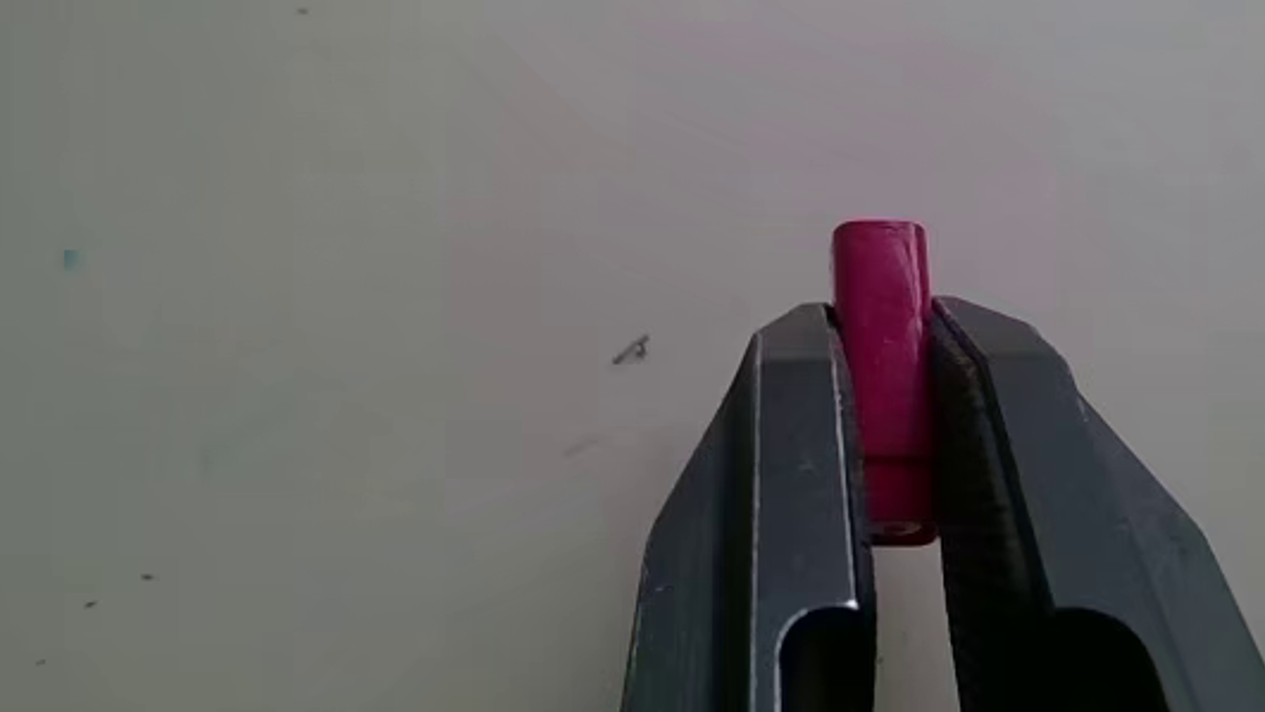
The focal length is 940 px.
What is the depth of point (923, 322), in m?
0.093
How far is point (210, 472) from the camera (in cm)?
11.2
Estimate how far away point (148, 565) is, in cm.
10.7
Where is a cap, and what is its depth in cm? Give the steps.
Pixel: (882, 336)
Edge pixels: (879, 219), (891, 543)
Span in the image = √((891 − 879)² + (543 − 219)²) = 324 px
Physical span ≈ 3.3 cm
Depth = focal length × physical span / span in the image = 940 × 3.3 / 324 = 9.6 cm
